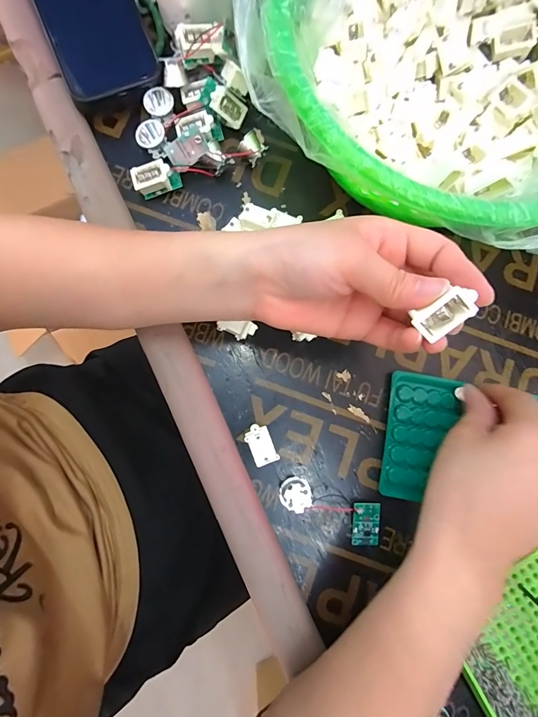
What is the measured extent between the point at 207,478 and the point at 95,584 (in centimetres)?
12.7

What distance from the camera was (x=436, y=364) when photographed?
0.281 m

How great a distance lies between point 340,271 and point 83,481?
27.7 centimetres

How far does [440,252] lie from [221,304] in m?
0.126

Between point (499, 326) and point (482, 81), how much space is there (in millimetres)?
182

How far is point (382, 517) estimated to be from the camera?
0.260 metres

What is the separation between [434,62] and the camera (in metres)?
0.261

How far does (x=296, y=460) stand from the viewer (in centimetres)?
26.6

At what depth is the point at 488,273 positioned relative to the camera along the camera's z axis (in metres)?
0.293

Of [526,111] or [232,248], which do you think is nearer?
[232,248]

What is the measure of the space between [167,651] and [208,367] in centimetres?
29.9

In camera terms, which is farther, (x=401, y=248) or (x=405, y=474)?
(x=405, y=474)

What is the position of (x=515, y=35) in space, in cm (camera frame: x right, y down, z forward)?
(18.2, -23.8, 25.5)

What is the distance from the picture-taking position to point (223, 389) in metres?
0.269

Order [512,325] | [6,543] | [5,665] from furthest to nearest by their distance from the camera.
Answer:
[512,325] → [6,543] → [5,665]

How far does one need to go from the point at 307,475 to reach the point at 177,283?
168 mm

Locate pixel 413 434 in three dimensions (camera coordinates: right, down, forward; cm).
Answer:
(11.2, 5.9, 27.0)

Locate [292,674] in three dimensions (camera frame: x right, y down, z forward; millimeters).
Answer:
(16, 209, 229)

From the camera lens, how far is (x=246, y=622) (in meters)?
0.939

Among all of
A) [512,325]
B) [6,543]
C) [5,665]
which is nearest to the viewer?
[5,665]

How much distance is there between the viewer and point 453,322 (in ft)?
0.572

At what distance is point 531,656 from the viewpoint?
243mm

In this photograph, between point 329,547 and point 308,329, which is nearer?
point 308,329
